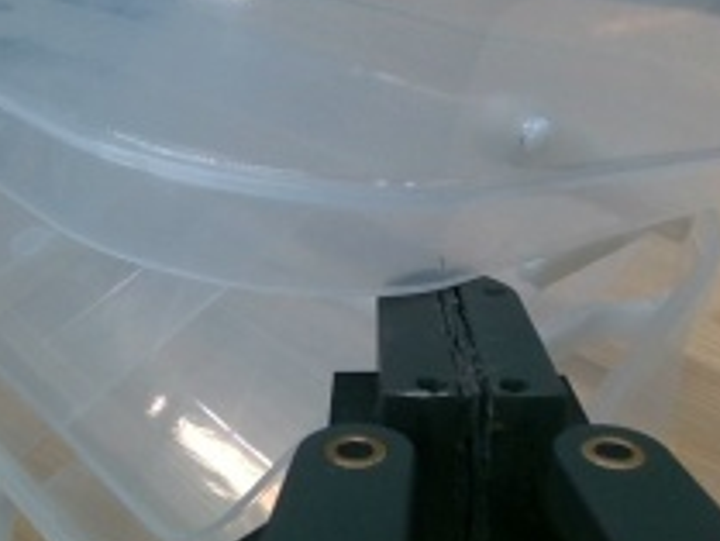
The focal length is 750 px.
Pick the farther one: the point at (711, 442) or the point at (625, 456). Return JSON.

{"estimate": "point at (711, 442)"}

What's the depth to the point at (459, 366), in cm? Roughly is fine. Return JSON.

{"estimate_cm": 9}

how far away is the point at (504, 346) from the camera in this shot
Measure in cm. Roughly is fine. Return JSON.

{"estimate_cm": 9}

